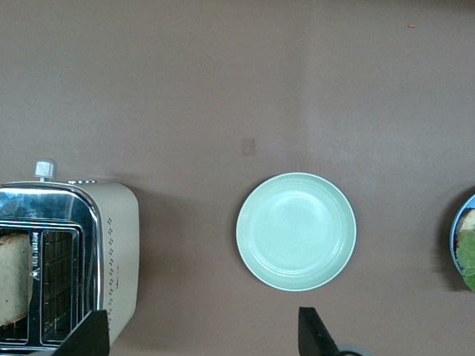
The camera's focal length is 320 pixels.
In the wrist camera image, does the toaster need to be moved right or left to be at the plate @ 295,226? right
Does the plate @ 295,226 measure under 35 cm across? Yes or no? yes
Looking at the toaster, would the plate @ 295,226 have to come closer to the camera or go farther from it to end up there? closer
